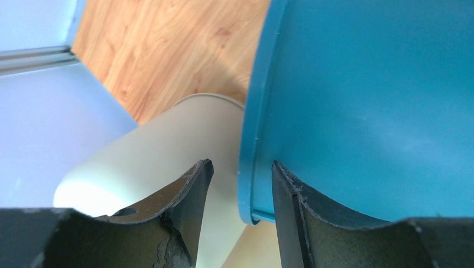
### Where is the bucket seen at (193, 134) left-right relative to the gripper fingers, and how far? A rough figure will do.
Left: 7 cm.

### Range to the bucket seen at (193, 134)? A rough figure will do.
About 34 cm.

